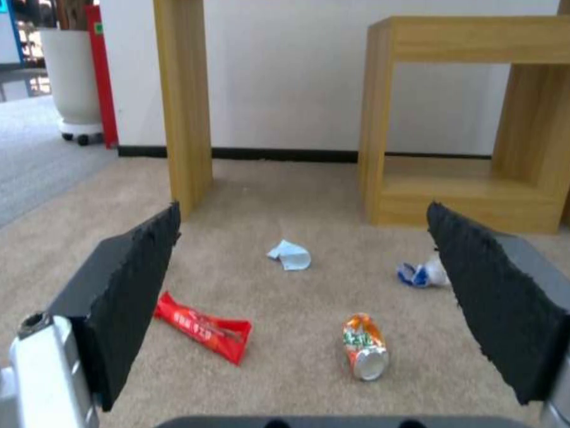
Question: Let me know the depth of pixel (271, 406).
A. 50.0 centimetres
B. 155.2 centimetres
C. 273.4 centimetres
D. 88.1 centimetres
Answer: A. 50.0 centimetres

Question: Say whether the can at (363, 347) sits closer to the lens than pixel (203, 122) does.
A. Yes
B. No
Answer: A. Yes

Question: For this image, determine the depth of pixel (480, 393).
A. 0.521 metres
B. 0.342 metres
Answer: A. 0.521 metres

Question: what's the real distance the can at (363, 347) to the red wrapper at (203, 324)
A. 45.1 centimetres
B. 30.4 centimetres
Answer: B. 30.4 centimetres

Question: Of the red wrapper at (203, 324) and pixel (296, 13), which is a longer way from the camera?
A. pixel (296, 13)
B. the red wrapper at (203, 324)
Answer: A. pixel (296, 13)

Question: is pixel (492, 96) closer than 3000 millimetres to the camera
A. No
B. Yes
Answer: B. Yes

